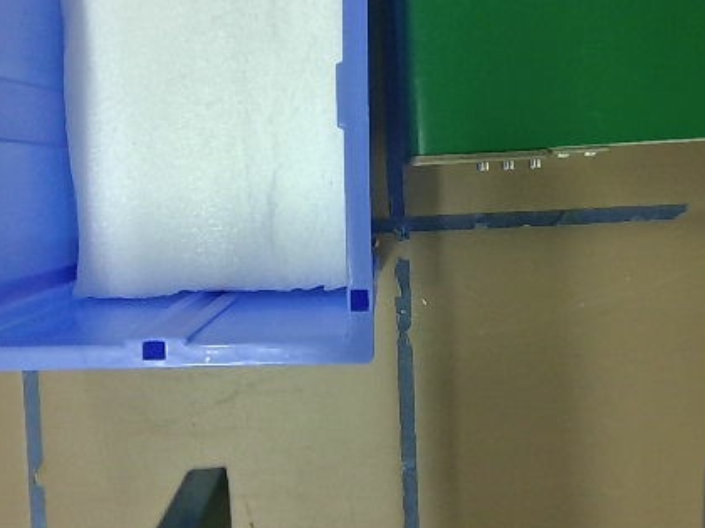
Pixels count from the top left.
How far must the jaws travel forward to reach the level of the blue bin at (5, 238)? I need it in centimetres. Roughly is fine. 24
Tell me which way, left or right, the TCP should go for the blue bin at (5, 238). left
